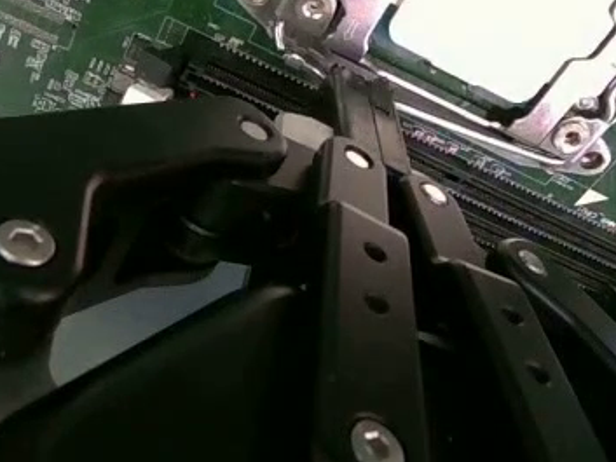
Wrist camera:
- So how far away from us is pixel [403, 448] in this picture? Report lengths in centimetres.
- 6.8 cm
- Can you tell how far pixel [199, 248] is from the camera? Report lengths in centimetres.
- 10.9 cm
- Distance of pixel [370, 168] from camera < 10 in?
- Yes
